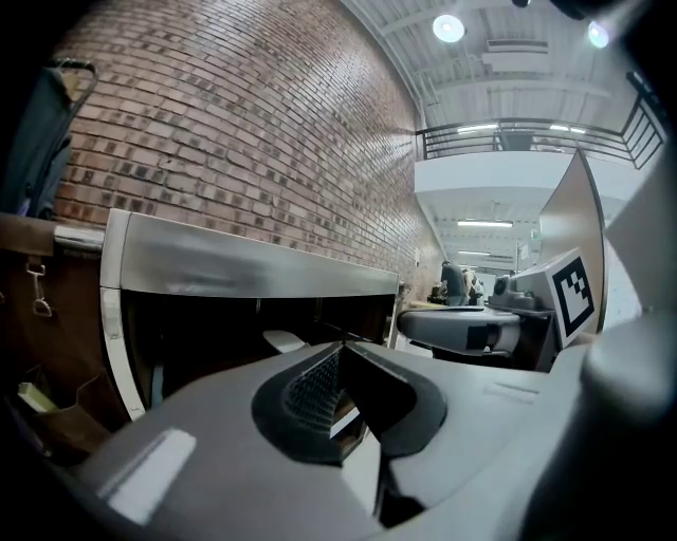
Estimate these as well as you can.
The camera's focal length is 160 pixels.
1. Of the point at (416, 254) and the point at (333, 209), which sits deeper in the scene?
Looking at the point at (416, 254) and the point at (333, 209), the one further back is the point at (416, 254).
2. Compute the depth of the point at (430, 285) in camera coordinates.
From the lens, the point at (430, 285) is about 403 cm away.
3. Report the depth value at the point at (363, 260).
In this image, the depth of the point at (363, 260) is roughly 136 cm.
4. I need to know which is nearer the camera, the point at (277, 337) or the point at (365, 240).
Of the point at (277, 337) and the point at (365, 240), the camera is closer to the point at (277, 337).
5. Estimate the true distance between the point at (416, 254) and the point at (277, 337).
The estimated distance from the point at (277, 337) to the point at (416, 254) is 273 cm.
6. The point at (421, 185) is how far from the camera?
Measured from the camera, the point at (421, 185) is 236 cm away.
